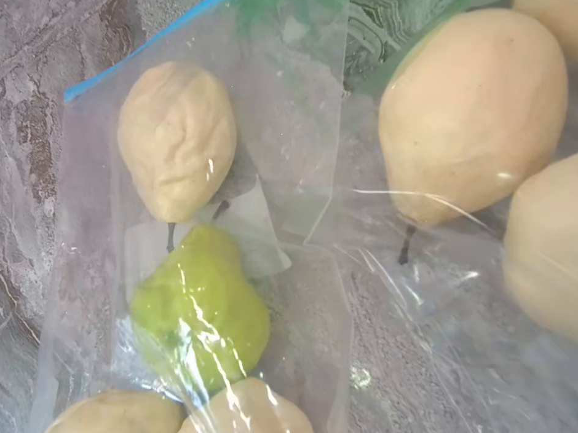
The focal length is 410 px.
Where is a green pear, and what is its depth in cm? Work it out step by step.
Pixel: (200, 311)
Opposite edges: (157, 268), (256, 364)
Size in the image = sqrt((256 - 157)^2 + (364 - 268)^2) = 138 px
Real size: about 6.8 cm
Depth = focal length * real size / size in the image = 410 * 6.8 / 138 = 20.2 cm
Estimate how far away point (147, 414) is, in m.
0.216
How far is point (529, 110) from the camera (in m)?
0.160
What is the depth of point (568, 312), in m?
0.149
